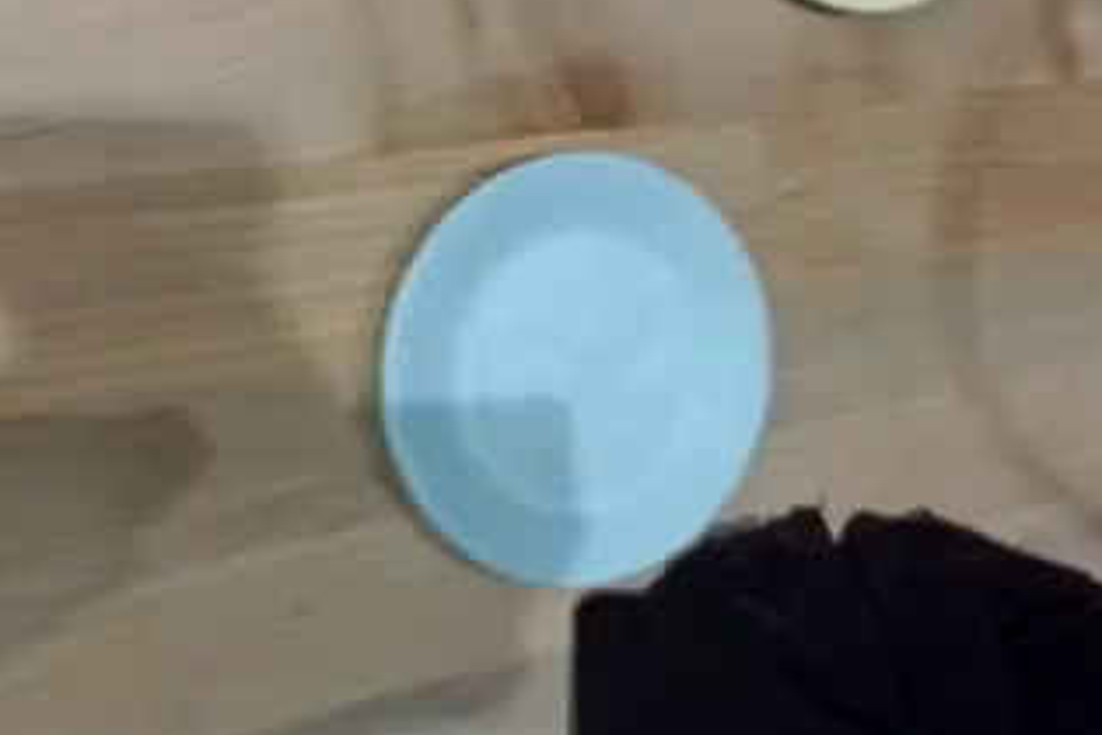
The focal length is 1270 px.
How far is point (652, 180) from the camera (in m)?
0.34
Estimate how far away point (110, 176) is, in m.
0.29
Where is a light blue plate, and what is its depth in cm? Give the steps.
Position in the image: (578, 313)
Endpoints: (428, 519), (722, 225)
Apparent span = √((722 − 428)² + (519 − 225)²) = 416 px
Real span ≈ 11.5 cm
Depth = focal length × real span / apparent span = 1270 × 11.5 / 416 = 35.1 cm
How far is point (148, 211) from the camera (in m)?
0.30
